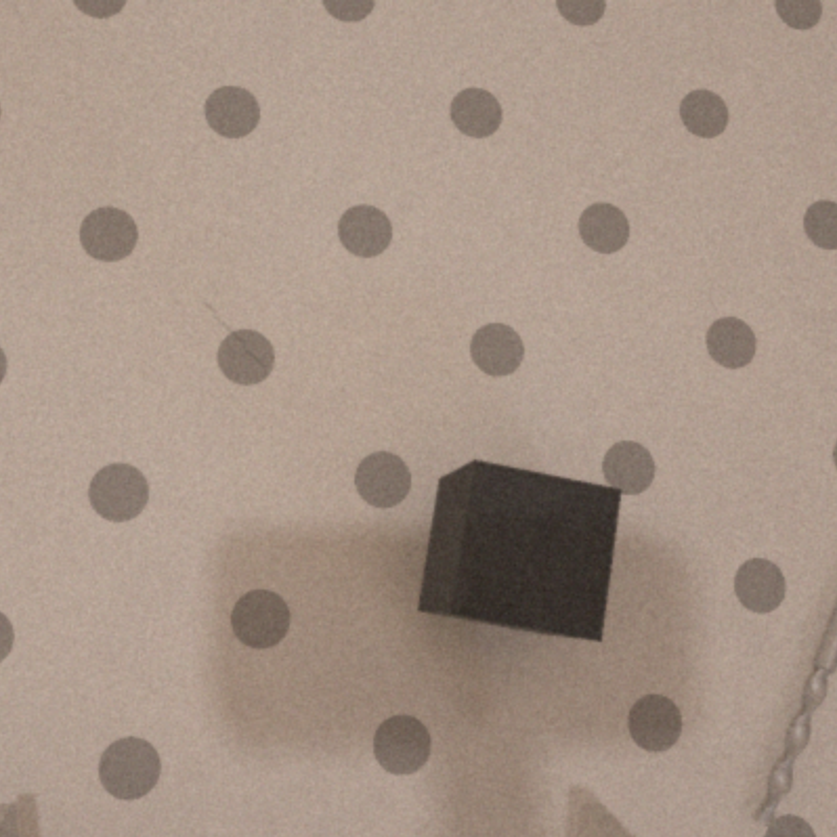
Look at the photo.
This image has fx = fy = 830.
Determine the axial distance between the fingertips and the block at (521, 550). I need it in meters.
0.006 m.
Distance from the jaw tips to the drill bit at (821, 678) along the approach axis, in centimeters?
2.3 cm.
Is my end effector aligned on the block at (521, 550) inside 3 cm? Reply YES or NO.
NO.
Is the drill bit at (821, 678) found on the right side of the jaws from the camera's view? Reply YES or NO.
YES.
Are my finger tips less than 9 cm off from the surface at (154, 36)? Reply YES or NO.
NO.
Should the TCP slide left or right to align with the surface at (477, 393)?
Right.
